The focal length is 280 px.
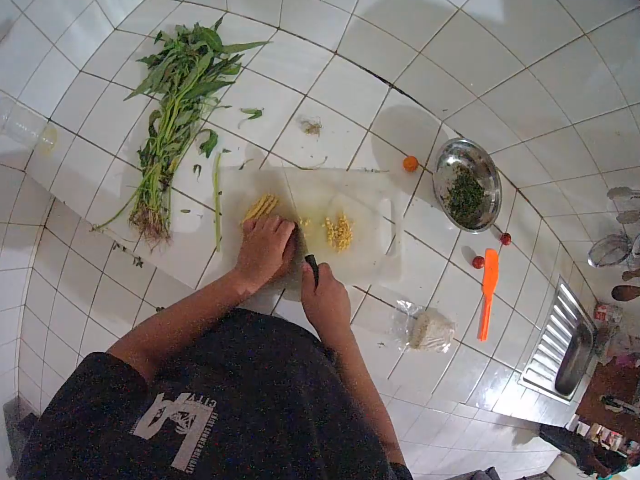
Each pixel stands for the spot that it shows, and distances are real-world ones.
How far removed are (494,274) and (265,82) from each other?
2.401ft

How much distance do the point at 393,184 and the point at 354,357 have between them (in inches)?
14.28

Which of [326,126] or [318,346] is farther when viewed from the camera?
[326,126]

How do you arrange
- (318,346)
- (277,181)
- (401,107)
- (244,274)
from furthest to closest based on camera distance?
(401,107) → (277,181) → (244,274) → (318,346)

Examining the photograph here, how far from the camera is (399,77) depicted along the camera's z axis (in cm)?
56.8

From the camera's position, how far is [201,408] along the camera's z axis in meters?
0.19

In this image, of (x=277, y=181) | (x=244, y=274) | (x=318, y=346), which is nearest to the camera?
(x=318, y=346)

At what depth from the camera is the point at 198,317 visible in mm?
370

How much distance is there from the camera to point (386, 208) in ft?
1.90

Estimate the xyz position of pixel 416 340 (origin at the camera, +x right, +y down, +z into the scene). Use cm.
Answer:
(21.4, 21.9, 56.4)

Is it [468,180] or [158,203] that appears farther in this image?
[468,180]

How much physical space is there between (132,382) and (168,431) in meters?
0.14

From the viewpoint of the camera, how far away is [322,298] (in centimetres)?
47.0

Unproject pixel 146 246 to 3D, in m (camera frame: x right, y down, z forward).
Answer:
(-0.342, 0.010, 0.477)

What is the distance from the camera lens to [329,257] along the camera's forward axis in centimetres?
55.1

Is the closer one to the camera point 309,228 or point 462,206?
point 309,228

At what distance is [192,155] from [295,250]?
0.925 ft

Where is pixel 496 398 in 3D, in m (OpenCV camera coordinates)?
(0.582, 0.497, 0.663)

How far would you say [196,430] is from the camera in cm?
16.4

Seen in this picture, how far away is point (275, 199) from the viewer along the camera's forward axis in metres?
0.53

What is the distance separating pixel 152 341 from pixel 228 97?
49.1 cm

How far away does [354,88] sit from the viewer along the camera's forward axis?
1.884ft

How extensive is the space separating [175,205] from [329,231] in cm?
31.2
